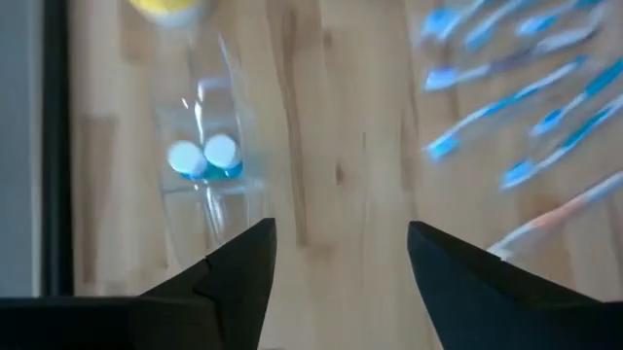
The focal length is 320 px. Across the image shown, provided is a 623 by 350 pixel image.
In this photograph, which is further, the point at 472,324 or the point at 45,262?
the point at 45,262

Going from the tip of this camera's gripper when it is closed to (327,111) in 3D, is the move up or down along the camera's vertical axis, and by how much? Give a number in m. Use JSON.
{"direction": "up", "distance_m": 0.096}

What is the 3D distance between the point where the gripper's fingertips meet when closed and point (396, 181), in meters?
0.25

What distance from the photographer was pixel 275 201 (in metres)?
0.35

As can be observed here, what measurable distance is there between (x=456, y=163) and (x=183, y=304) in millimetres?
347

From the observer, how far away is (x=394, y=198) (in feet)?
1.13

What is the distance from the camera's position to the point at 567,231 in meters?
0.33

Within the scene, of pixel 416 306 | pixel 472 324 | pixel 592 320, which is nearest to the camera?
pixel 592 320

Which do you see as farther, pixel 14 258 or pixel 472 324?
pixel 14 258

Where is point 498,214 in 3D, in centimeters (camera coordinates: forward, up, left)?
(33.7, -3.9, -19.9)

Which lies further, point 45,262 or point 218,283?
point 45,262

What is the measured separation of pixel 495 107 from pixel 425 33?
0.380ft

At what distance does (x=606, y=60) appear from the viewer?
0.35 m

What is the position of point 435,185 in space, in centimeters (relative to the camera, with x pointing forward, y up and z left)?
(34.4, -0.8, -13.3)

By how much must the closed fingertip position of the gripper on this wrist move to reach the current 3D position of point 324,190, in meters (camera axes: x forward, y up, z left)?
(0.242, 0.006, -0.001)

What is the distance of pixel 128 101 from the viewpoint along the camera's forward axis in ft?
1.22

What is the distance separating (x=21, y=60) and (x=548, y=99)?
599mm

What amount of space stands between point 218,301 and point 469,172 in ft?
1.12

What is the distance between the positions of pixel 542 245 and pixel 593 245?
0.05m

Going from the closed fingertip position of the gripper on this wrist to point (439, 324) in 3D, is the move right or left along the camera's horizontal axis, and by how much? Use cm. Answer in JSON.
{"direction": "right", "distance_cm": 2.3}

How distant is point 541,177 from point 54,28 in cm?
57.3

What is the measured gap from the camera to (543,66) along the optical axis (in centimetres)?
35.1

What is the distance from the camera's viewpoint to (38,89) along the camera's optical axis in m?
0.36

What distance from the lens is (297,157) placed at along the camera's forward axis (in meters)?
0.36

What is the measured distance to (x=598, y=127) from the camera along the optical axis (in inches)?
13.38

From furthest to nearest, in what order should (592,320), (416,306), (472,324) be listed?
(416,306), (472,324), (592,320)

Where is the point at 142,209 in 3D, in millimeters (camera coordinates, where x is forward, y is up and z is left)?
(360, -36, 197)
